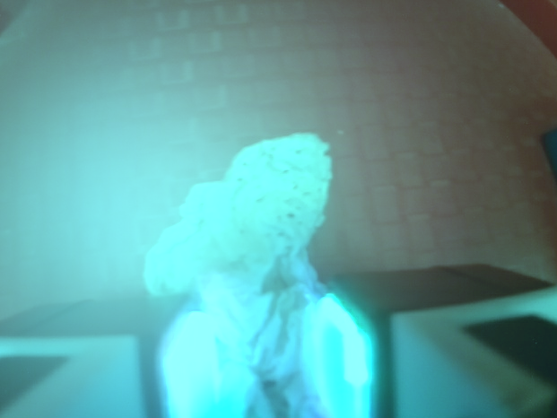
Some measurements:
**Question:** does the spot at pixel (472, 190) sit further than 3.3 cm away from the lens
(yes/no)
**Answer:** Yes.

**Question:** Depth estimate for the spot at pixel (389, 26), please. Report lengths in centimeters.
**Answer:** 8.5 cm.

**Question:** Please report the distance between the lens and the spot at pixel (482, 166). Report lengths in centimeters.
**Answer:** 8.1 cm.

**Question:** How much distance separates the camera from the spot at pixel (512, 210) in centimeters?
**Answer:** 8.0 cm.

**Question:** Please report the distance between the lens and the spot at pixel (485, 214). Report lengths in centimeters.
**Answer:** 7.9 cm.

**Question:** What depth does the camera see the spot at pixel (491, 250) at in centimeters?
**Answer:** 7.8 cm.

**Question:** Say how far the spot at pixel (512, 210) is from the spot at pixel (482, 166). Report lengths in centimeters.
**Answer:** 1.5 cm.

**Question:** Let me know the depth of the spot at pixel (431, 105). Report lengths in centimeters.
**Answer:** 8.2 cm.

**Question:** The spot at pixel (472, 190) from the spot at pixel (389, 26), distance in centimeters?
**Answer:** 5.2 cm.

